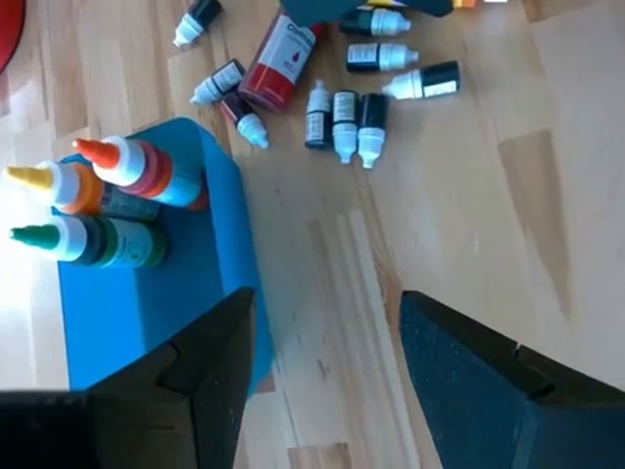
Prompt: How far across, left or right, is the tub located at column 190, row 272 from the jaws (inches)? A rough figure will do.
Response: Left by 4 in

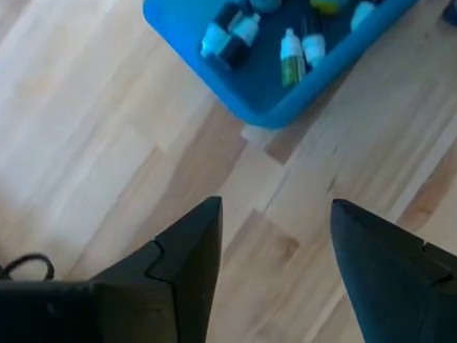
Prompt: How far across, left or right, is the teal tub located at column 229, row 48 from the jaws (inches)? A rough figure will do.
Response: Left by 1 in

